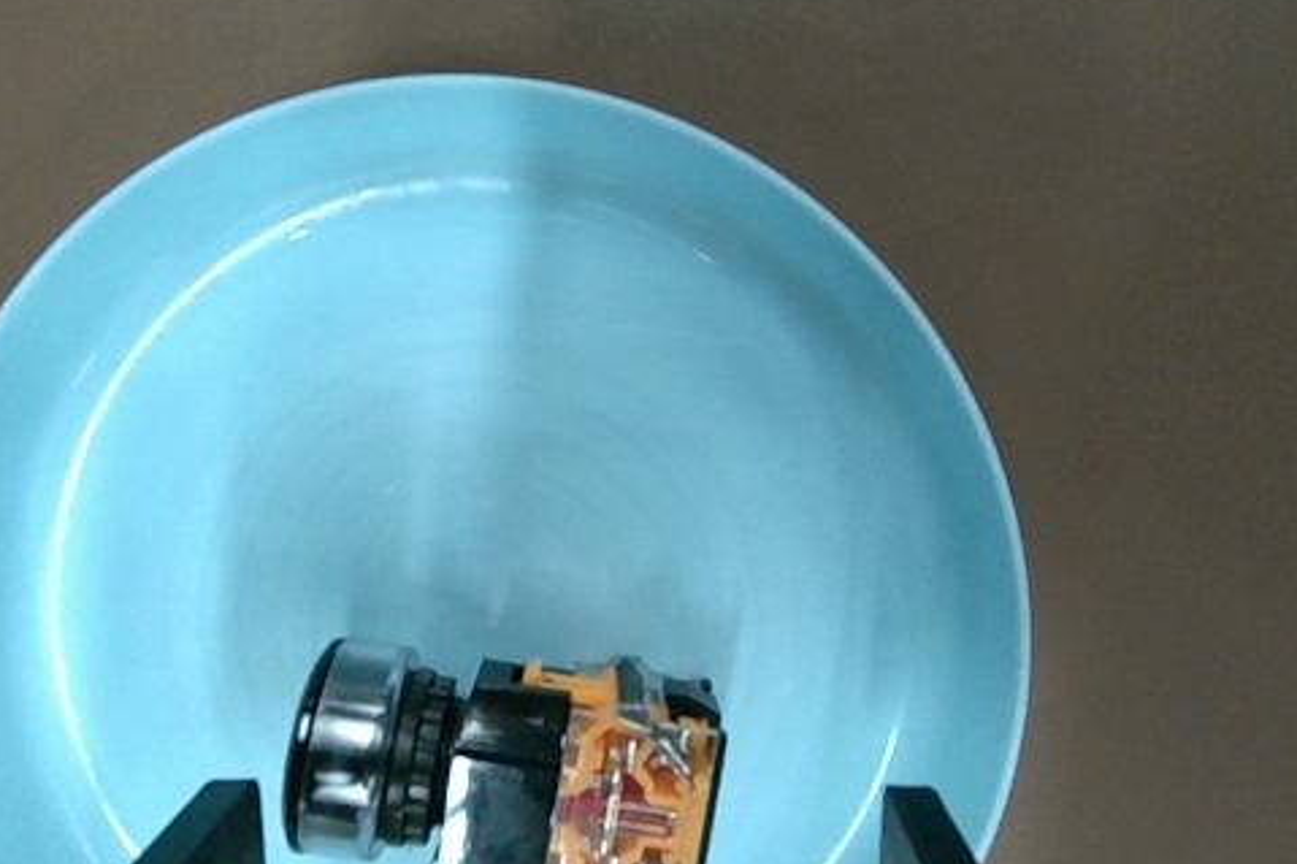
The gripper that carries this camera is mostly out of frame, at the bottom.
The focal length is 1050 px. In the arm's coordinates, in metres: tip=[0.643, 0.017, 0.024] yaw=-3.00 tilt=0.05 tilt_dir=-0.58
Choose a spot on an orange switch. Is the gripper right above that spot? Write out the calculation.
Orange switch: pixel (534, 792)
Going straight down, the gripper lands at: (570, 844)
Offset right in the picture ≈ -0.005 m
Offset up in the picture ≈ 0.011 m
Picture right, in the arm's axes = (cos(yaw), sin(yaw)) = (cos(-3.00), sin(-3.00)) = (-0.990, -0.141)
Picture up, in the arm's axes = (-sin(yaw), cos(yaw)) = (0.141, -0.990)
Move = offset right × picture right + offset up × picture up = -0.005 × (-0.990, -0.141) + 0.011 × (0.141, -0.990) = (0.007, -0.010) m
Goal = tip + move = (0.643, 0.017) + (0.007, -0.010) = (0.650, 0.007) m
Length of the move = √(0.007² + (-0.010)²) = 0.012 m
Lined up (within 0.02 m)? 0.012 < 0.02, so yes
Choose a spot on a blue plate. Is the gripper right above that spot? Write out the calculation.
Blue plate: pixel (169, 464)
Going straight down, the gripper lands at: (570, 844)
Offset right in the picture ≈ -0.072 m
Offset up in the picture ≈ 0.060 m
Picture right, in the arm's axes = (cos(yaw), sin(yaw)) = (cos(-3.00), sin(-3.00)) = (-0.990, -0.141)
Picture up, in the arm's axes = (-sin(yaw), cos(yaw)) = (0.141, -0.990)
Move = offset right × picture right + offset up × picture up = -0.072 × (-0.990, -0.141) + 0.060 × (0.141, -0.990) = (0.080, -0.049) m
Goal = tip + move = (0.643, 0.017) + (0.080, -0.049) = (0.723, -0.032) m
Length of the move = √(0.080² + (-0.049)²) = 0.094 m
Lined up (within 0.02 m)? 0.094 ≥ 0.02, so no
